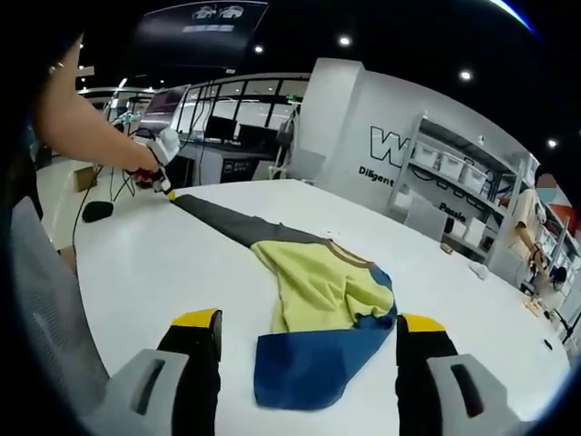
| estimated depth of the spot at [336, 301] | 27 centimeters |
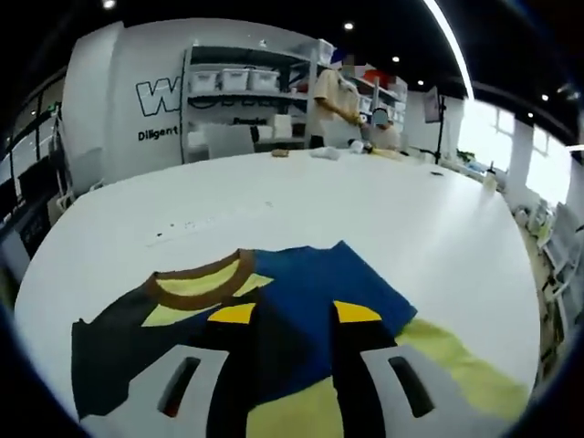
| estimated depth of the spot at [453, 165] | 206 centimeters |
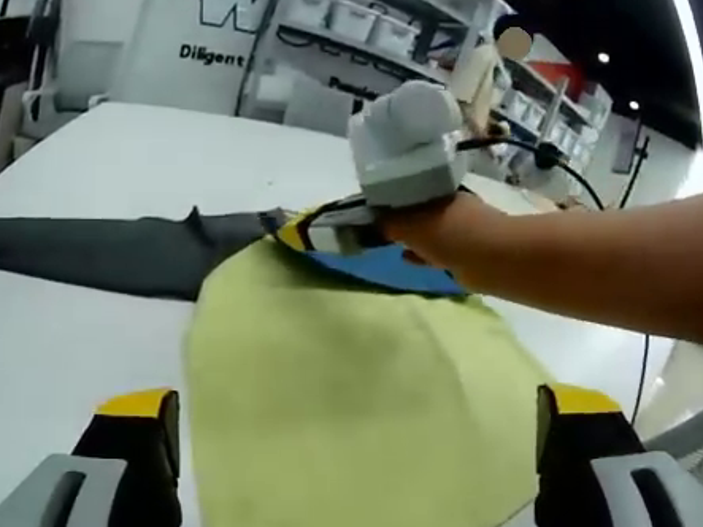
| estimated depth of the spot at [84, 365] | 17 centimeters |
